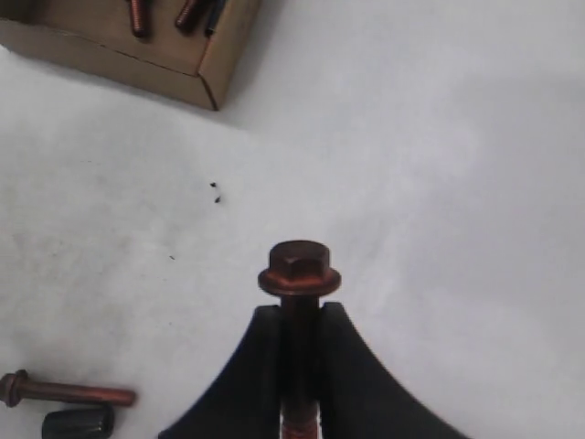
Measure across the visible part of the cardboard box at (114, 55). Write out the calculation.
Actual size ≈ 14.0 cm
Endpoints: (21, 55), (240, 55)
Size in pixels = 240 - 21 = 219 px
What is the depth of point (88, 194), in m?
0.280
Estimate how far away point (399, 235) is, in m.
0.278
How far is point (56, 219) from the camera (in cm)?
27.7
